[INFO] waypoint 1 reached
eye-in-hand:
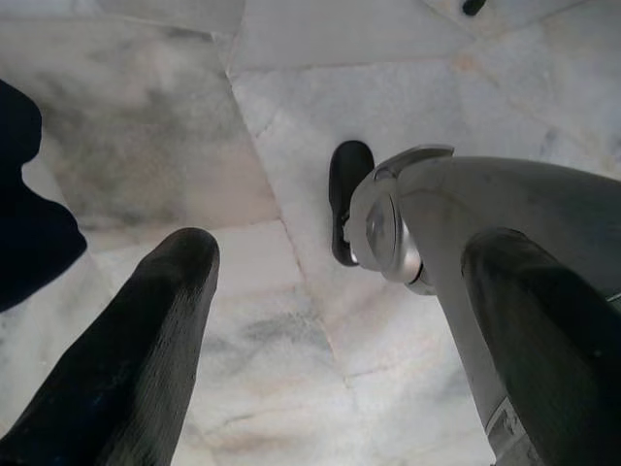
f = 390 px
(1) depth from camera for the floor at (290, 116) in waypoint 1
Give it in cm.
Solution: Estimated at 56.6cm.
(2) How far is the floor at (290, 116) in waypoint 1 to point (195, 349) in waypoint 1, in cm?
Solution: Around 52.1cm.
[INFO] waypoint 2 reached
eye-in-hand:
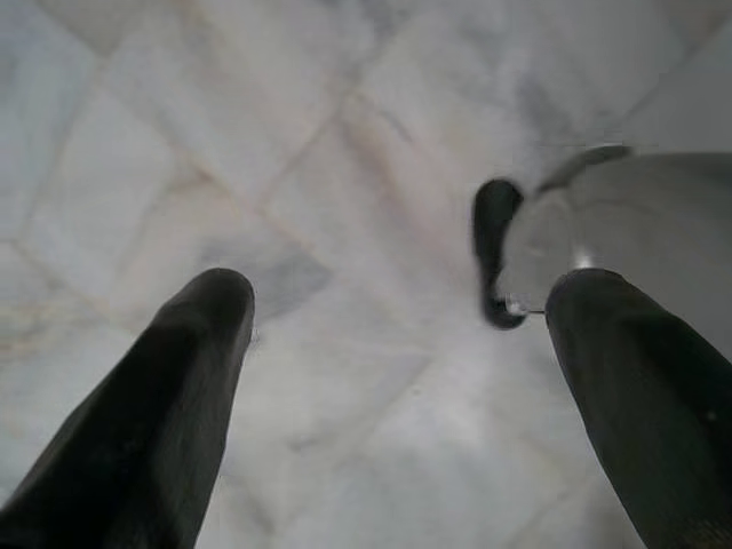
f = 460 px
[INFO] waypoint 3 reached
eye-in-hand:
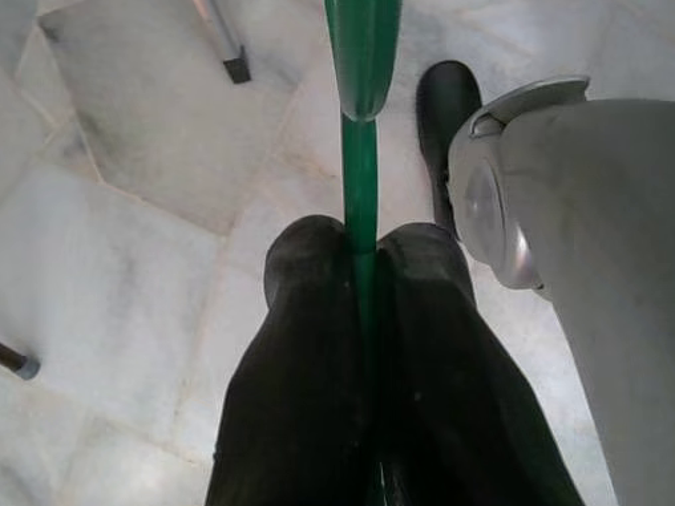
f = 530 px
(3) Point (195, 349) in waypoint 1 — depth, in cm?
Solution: The camera is 8.3cm from point (195, 349) in waypoint 1.
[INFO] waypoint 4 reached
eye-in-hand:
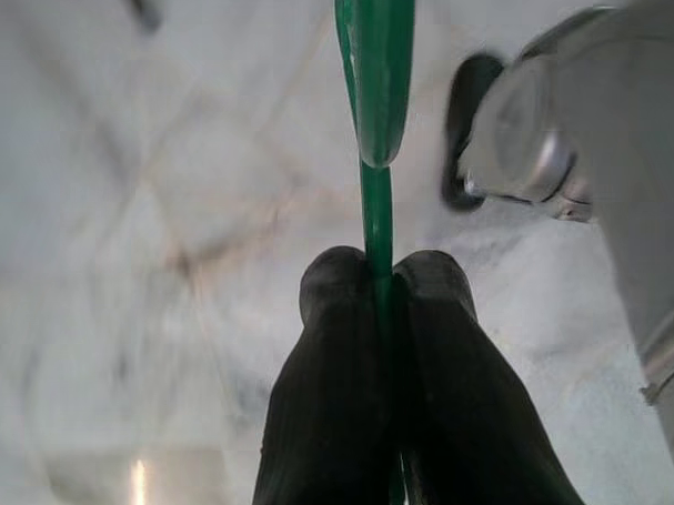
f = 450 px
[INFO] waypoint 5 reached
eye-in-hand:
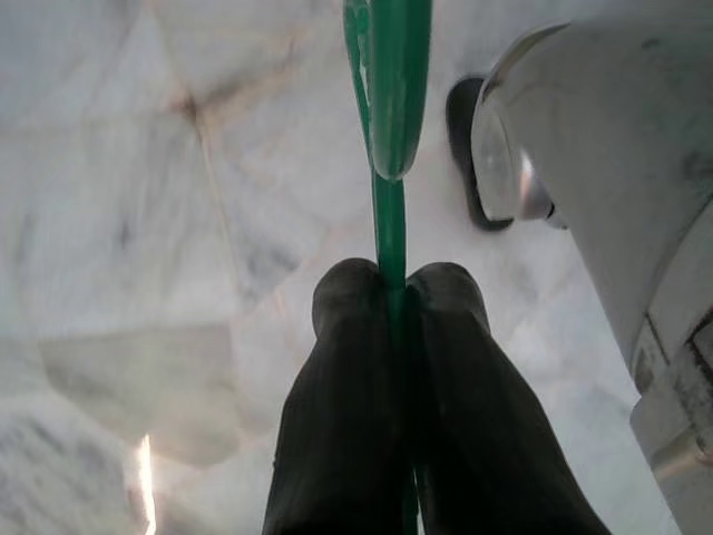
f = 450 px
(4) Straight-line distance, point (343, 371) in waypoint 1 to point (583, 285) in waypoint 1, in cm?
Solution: I get 62.3cm.
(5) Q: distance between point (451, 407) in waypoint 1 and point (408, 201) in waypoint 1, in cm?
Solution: Somewhere around 58.2cm.
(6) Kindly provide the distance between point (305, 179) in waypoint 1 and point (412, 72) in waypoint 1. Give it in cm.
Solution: It comes to 22.0cm.
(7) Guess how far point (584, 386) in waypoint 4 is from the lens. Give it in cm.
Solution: Maybe 59.8cm.
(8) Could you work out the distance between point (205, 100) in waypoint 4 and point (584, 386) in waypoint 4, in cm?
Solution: About 63.6cm.
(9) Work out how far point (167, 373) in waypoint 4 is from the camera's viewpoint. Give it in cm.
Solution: About 67.9cm.
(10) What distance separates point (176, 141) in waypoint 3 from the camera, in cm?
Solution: Roughly 60.1cm from the viewpoint.
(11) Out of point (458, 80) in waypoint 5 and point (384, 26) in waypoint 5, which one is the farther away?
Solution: Point (458, 80) in waypoint 5, it's more distant.
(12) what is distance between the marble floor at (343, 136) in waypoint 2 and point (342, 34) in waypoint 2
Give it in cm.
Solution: About 11.8cm, straight-line.
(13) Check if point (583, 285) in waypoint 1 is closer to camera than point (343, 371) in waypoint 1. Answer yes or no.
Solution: Yes
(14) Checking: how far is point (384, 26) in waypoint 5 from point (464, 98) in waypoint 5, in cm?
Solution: ~51.6cm
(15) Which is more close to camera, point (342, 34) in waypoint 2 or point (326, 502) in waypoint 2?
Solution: Point (342, 34) in waypoint 2 is in front.
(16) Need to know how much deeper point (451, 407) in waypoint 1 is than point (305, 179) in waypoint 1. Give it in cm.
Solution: 8.8cm farther.
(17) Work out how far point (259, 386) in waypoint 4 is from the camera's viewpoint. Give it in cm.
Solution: 66.0cm, roughly.
